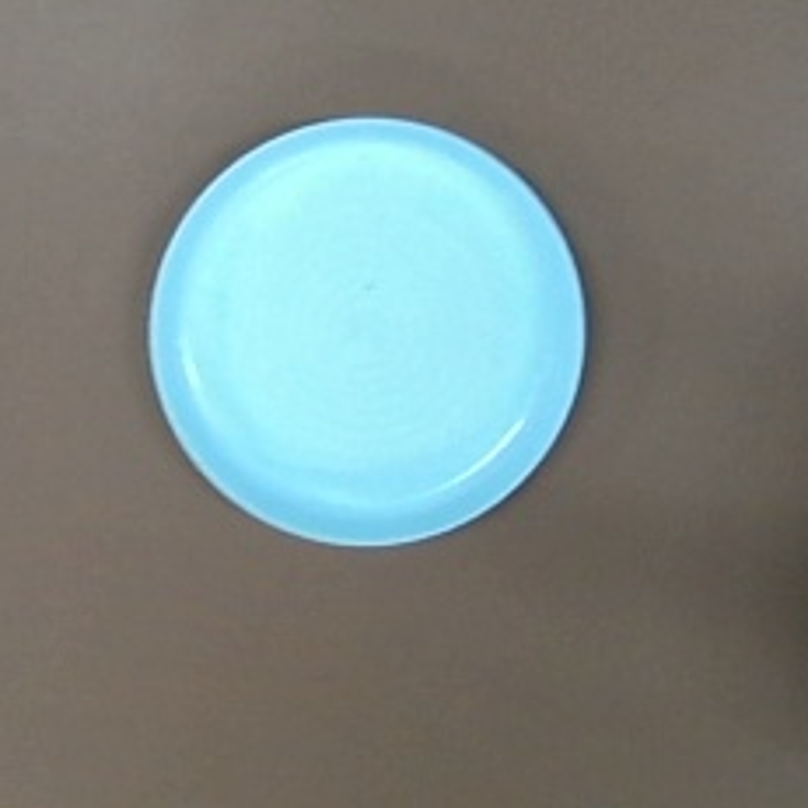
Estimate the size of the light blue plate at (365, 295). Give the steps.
Physical span ~ 18.6 cm
Edge pixels: (152, 332), (582, 332)
Apparent span = 582 - 152 = 430 px
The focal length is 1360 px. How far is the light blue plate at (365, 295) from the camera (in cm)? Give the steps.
Distance from the camera = focal length * physical span / apparent span = 1360 * 18.6 / 430 = 58.8 cm
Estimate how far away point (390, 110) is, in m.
0.587
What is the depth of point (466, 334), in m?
0.594
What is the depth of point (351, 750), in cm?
63.8
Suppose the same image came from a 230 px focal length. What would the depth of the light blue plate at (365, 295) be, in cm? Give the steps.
Distance from the camera = focal length * physical span / apparent span = 230 * 18.6 / 430 = 9.9 cm
